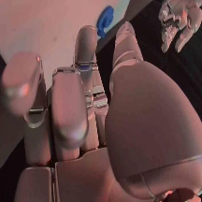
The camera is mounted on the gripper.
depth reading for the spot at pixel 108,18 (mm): 285
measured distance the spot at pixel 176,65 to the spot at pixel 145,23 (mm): 401
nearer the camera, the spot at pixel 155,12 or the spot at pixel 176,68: spot at pixel 176,68
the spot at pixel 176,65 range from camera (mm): 924
